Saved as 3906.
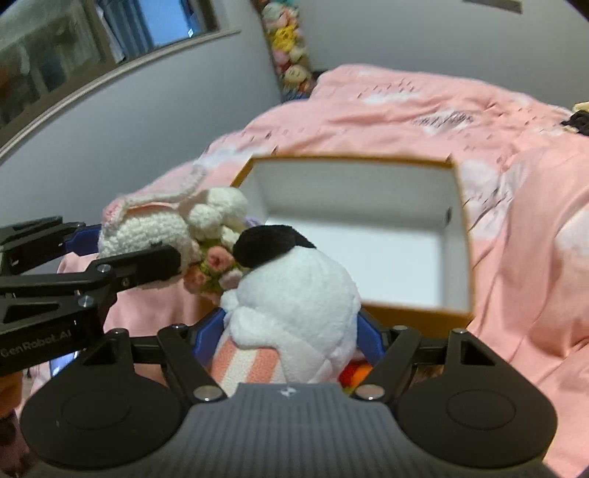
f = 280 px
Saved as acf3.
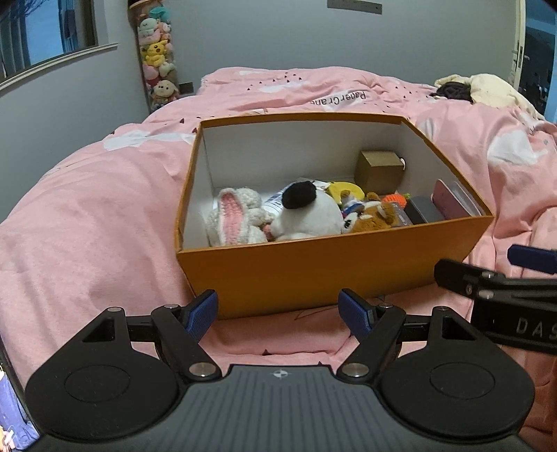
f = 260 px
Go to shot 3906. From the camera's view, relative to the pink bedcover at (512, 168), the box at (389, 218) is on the left.
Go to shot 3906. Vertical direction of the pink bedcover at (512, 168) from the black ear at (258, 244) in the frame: up
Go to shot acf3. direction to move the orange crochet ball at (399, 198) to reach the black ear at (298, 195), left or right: left
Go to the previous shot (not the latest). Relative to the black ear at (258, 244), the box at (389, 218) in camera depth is farther.
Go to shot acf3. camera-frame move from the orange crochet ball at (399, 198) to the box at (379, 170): 1cm to the left, 4cm up and 3cm forward
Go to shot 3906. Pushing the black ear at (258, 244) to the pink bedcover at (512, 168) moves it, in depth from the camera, farther
